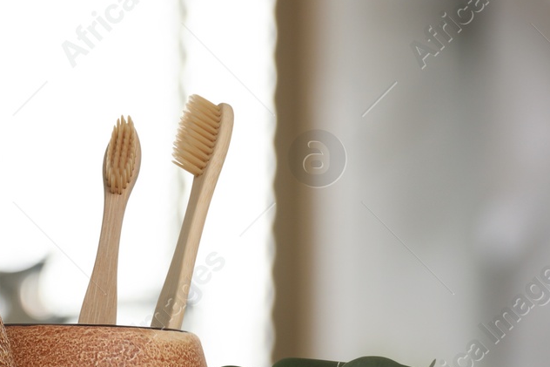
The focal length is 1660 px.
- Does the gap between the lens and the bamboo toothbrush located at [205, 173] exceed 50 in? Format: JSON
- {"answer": false}
